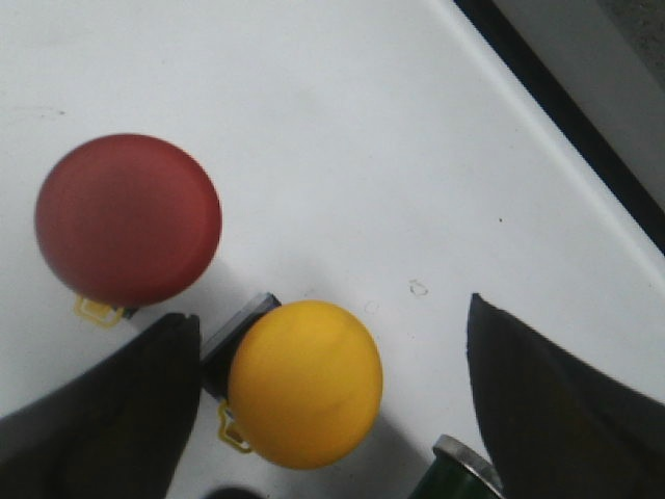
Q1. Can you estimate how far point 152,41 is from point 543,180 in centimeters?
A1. 18.9 cm.

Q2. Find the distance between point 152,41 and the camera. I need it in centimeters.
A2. 19.6 cm.

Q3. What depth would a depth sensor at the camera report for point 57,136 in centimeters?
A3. 17.9 cm.

